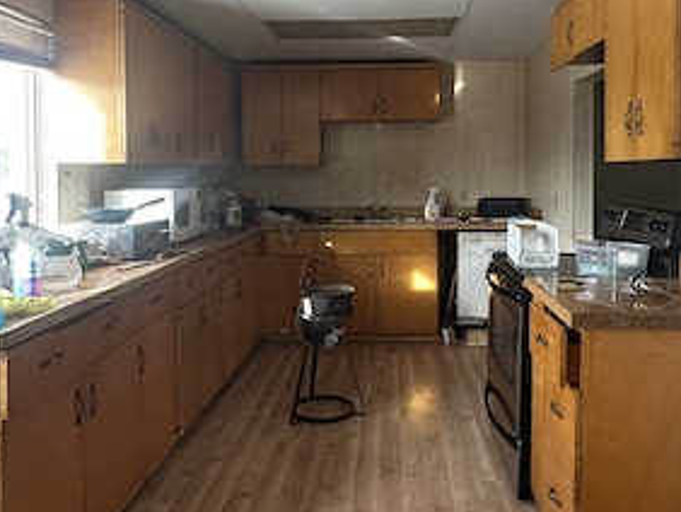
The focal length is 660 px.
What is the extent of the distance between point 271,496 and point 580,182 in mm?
2216

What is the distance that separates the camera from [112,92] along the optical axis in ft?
10.2

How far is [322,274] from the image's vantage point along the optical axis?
16.6ft

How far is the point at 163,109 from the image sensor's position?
360cm

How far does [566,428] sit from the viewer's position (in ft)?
6.99

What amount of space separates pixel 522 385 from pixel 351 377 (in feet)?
5.89

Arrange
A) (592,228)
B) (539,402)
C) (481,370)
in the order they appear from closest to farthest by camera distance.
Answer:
(539,402) → (592,228) → (481,370)

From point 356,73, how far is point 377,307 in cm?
189

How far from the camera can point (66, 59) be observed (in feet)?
10.1

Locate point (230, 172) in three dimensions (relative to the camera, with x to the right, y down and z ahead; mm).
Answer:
(-933, -741, 5665)

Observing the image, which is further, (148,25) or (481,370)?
(481,370)

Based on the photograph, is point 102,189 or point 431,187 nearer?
point 102,189

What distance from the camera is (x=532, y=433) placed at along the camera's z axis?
262 cm

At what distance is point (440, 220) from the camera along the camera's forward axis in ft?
16.4

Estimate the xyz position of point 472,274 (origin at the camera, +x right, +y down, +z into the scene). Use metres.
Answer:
(0.98, 0.11, 4.89)

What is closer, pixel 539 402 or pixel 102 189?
pixel 539 402

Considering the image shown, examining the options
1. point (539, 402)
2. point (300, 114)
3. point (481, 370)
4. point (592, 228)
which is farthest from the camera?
point (300, 114)

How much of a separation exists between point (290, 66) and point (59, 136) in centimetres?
253

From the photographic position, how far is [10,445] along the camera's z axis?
1.83 m

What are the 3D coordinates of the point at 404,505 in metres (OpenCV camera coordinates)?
(0.26, 0.96, 2.69)

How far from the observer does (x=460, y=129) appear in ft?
18.1

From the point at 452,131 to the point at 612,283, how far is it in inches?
134

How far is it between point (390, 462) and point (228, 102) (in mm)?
3145
